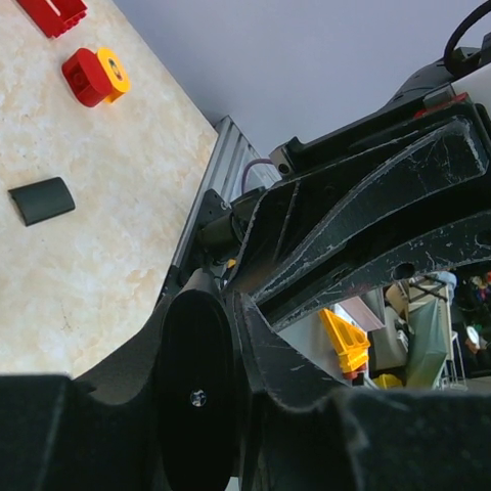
The physical width of the black battery cover at (42, 199) comes out to 40 millimeters.
Of the two, the black battery cover at (42, 199) and the black remote at (197, 398), the one nearest the camera is the black remote.
